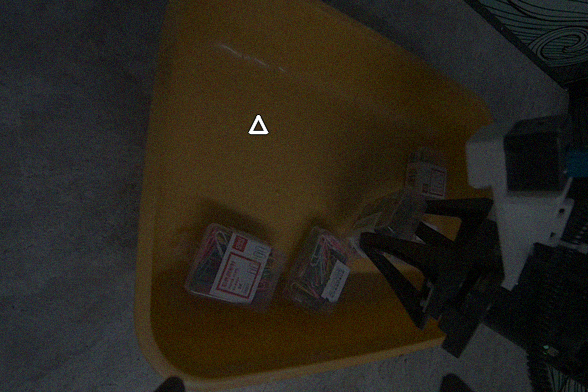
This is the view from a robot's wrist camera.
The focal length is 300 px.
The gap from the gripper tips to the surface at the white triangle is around 21.7 centimetres.
